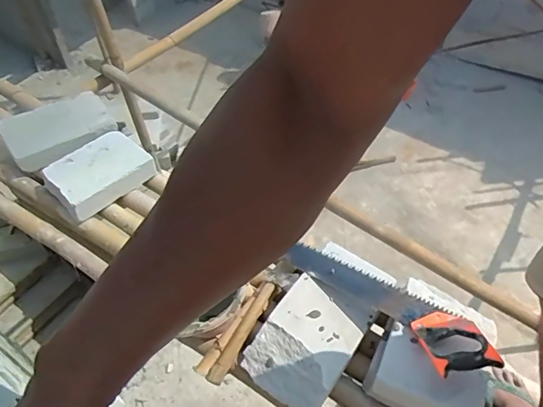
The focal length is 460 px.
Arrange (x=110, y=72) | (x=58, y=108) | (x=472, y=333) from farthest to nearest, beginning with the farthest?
1. (x=110, y=72)
2. (x=58, y=108)
3. (x=472, y=333)

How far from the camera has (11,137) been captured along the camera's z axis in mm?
1291

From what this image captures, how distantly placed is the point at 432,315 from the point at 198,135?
30.95 inches

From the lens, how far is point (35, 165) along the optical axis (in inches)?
52.52

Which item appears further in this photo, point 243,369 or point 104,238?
point 104,238

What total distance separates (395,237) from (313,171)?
100.5cm

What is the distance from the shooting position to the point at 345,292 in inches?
40.92

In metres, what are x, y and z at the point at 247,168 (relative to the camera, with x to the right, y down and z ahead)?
(-0.014, -0.021, 0.276)

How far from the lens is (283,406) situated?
988 mm

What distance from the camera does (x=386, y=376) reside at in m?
0.91

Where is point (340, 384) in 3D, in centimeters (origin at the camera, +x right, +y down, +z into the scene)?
(15.3, 40.2, 101.6)

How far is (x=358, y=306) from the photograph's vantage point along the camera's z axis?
1029 millimetres

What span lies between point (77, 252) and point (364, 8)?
3.862 ft

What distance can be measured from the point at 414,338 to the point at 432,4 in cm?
83.8

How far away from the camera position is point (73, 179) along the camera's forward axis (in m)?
1.23

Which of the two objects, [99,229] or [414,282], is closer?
[414,282]

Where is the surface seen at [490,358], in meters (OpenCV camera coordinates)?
(0.401, 0.283, 0.838)

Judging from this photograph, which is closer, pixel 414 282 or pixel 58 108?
pixel 414 282

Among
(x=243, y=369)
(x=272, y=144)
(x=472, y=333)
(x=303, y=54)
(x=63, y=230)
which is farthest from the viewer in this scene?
(x=63, y=230)

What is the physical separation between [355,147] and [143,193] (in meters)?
1.15

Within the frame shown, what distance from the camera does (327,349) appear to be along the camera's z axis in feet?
3.25

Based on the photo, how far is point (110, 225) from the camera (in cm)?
125.0

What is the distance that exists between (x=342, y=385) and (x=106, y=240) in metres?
0.72
